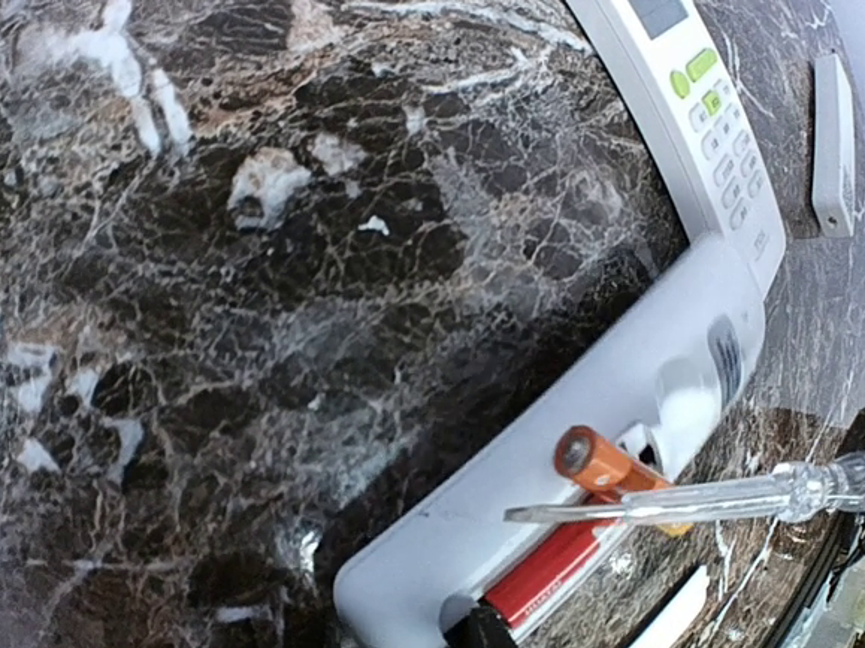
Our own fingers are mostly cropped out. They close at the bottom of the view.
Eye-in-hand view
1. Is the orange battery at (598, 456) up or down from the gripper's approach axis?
up
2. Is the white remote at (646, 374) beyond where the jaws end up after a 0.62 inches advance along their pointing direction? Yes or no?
yes
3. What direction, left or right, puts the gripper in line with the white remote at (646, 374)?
right
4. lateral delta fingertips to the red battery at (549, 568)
right by 1 inch
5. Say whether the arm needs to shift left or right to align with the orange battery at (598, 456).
right
